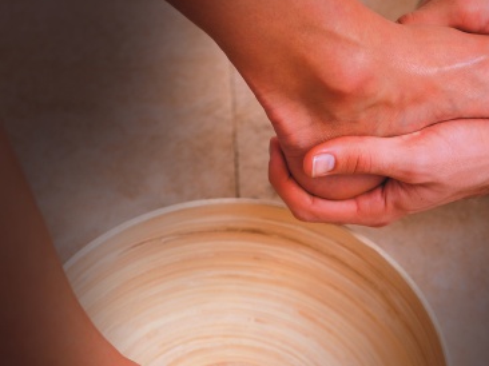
[request] longest dimension the wooden bowl
Roughly is fine.
[reply] ~27 cm
